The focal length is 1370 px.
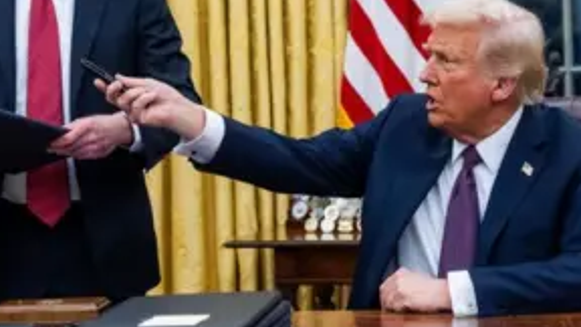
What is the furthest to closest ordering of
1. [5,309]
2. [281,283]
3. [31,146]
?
[281,283], [31,146], [5,309]

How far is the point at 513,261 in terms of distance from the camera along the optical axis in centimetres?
231

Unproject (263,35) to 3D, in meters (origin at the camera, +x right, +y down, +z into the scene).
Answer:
(-0.08, -0.37, 4.02)

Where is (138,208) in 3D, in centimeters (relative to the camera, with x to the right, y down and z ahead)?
(-28, 8, 252)

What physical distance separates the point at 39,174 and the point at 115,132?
0.24 m

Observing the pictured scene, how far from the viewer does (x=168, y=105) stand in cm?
226

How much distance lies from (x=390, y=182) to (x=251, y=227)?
1652mm

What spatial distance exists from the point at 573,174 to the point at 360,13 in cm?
174

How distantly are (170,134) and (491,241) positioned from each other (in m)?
0.59

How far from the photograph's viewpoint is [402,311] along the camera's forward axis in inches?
83.3

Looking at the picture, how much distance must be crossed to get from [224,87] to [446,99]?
1.70 m

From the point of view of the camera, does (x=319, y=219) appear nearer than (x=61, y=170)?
No

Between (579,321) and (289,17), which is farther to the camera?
(289,17)

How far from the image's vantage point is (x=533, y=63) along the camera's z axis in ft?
8.08

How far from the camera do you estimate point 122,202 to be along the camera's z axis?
250cm

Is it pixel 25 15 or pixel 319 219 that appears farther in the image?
pixel 319 219

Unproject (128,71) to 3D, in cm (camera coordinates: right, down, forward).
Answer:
(-31, -17, 261)

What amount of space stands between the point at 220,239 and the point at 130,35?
151 centimetres

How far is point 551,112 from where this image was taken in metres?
2.48

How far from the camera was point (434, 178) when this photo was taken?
93.8 inches

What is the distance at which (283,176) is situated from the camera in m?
2.48

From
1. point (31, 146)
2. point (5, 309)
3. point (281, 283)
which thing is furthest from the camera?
point (281, 283)

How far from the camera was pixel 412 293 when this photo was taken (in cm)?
211
